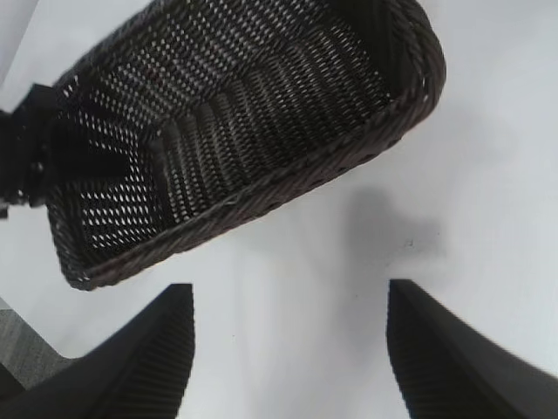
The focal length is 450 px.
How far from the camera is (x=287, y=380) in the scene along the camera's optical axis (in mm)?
355

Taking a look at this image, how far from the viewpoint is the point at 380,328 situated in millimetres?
334

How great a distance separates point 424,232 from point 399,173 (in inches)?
2.02

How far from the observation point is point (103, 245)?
1.221 ft

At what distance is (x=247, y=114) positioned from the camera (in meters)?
0.413

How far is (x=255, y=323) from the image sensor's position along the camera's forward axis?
1.244 ft

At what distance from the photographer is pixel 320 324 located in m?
0.355

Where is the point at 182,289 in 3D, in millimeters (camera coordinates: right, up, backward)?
(-25, -22, -113)

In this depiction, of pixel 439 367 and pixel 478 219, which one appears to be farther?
pixel 478 219

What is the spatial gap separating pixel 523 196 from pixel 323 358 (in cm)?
18.8

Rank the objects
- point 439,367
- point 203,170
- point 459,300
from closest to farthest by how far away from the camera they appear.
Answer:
1. point 439,367
2. point 459,300
3. point 203,170

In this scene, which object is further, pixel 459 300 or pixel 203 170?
pixel 203 170

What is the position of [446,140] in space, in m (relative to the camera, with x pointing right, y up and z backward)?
(0.127, 0.046, -0.346)

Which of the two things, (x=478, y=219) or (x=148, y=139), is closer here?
(x=478, y=219)

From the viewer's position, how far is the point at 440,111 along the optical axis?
0.355 meters

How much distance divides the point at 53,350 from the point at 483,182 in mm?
474

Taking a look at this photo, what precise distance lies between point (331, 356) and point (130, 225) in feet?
0.673

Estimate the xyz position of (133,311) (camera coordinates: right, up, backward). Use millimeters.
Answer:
(-149, -112, -454)

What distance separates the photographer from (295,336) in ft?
1.184

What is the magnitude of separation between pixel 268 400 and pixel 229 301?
8.6 cm

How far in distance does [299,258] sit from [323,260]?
0.070 feet

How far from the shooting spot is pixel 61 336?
0.497 m

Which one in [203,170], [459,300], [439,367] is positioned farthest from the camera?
[203,170]
